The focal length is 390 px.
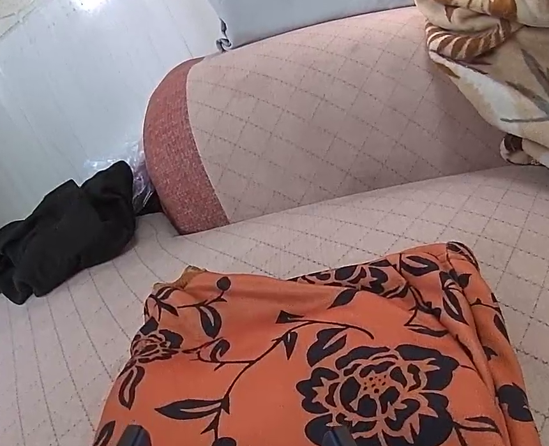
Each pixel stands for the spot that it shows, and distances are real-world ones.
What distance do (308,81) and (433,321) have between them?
1.189ft

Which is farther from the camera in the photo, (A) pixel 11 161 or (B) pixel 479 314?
(A) pixel 11 161

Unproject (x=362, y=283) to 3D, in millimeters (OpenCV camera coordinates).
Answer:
(55, 36, 236)

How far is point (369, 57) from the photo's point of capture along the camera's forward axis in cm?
45.6

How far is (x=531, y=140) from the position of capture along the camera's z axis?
35.2cm

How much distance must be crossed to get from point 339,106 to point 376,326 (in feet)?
1.09

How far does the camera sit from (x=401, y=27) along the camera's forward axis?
1.498 feet

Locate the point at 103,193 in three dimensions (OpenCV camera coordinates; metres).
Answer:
(-0.235, -0.050, 0.515)

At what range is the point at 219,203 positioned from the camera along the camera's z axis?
51.6 centimetres

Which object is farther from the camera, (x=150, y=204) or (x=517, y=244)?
(x=150, y=204)

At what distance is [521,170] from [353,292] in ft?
1.05

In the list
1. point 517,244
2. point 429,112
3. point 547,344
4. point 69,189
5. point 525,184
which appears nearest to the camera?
point 547,344

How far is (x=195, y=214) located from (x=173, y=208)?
0.04m

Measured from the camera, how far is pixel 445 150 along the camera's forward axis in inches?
17.97

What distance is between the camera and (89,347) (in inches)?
13.71

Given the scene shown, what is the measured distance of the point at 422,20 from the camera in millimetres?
451

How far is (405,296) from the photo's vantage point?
0.22m

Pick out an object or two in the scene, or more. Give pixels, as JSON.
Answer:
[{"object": "garment", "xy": [327, 390]}]
